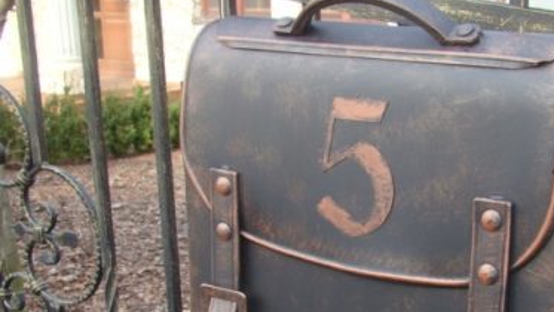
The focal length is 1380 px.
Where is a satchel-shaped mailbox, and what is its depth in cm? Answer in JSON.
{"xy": [400, 228], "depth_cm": 123.1}
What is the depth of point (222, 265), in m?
1.361
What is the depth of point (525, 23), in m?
1.273
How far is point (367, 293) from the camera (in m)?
1.272
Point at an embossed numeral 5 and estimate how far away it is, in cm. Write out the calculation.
Position in the image: (364, 162)
Edge pixels: (355, 98), (361, 235)
Apparent size = sqrt((361 - 355)^2 + (235 - 98)^2) = 137 px
Physical size: about 12.3 cm
Depth = focal length * physical size / apparent size = 1380 * 12.3 / 137 = 123.9 cm
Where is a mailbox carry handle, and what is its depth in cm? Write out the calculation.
Position in the image: (383, 2)
Edge pixels: (279, 20), (478, 27)
Apparent size = sqrt((478 - 279)^2 + (27 - 20)^2) = 199 px
Physical size: about 17.5 cm
Depth = focal length * physical size / apparent size = 1380 * 17.5 / 199 = 121.4 cm
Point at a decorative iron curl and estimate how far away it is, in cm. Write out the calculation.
Position in the image: (49, 238)
Edge pixels: (43, 164), (72, 305)
Apparent size = sqrt((72 - 43)^2 + (305 - 164)^2) = 144 px
Physical size: about 17.2 cm
Depth = focal length * physical size / apparent size = 1380 * 17.2 / 144 = 164.8 cm
